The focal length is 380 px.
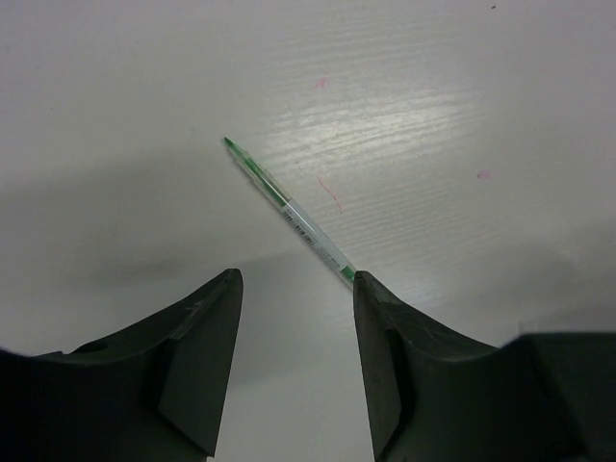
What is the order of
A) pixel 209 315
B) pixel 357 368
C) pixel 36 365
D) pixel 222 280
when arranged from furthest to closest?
1. pixel 357 368
2. pixel 222 280
3. pixel 209 315
4. pixel 36 365

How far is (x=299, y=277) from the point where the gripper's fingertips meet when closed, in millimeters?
64

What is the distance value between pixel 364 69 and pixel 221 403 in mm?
174

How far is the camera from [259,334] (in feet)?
0.705

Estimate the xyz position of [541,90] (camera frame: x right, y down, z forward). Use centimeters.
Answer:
(13.7, -8.6, 22.0)

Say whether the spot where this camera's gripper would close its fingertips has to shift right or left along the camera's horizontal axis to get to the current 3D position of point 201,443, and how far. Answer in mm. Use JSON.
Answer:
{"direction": "left", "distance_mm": 22}

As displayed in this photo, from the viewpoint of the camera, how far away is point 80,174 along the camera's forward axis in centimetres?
18.5

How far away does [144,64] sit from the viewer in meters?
0.182

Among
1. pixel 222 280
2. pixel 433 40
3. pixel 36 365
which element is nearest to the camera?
pixel 36 365

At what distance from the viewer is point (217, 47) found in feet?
0.610

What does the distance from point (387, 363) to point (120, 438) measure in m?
0.052

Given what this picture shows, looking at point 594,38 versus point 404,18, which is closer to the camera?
point 404,18

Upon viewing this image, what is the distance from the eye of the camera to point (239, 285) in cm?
14.5

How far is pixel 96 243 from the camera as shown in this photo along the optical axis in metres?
0.192

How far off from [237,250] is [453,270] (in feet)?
0.428

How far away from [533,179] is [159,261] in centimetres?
22.4

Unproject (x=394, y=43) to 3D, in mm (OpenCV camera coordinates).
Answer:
(45, -103, 201)

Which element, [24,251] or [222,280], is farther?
[24,251]

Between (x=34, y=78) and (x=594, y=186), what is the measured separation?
32.0 cm

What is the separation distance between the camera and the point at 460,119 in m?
0.214

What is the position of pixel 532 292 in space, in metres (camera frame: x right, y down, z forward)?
(0.144, 0.036, 0.242)

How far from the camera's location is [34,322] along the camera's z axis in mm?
193

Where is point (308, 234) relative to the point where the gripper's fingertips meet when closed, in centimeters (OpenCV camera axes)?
(0.5, -1.7, 6.0)

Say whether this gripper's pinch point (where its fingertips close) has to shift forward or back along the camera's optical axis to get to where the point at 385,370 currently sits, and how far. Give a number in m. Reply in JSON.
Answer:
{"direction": "back", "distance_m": 0.065}

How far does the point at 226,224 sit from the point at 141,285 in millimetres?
56

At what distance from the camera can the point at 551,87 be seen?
221 mm

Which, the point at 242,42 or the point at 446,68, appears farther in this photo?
the point at 446,68
